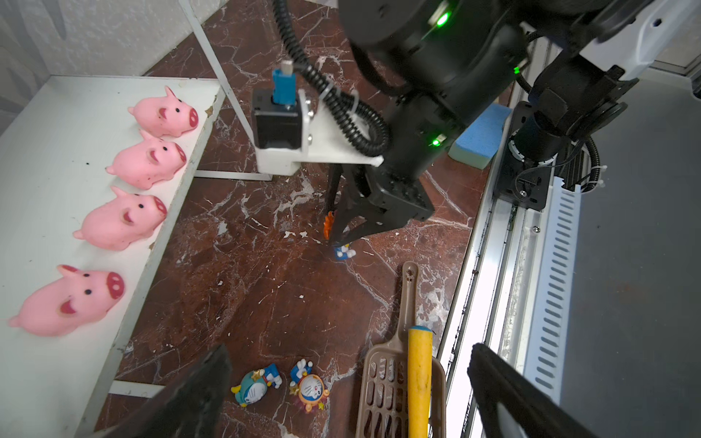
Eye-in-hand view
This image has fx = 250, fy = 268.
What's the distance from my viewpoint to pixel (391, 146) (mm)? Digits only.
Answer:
183
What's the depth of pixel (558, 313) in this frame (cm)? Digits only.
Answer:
30.6
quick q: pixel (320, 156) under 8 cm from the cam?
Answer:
Nope
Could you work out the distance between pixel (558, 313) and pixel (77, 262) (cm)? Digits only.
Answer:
48.5
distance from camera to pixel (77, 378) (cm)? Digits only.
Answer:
15.0
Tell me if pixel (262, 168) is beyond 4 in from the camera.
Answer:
Yep
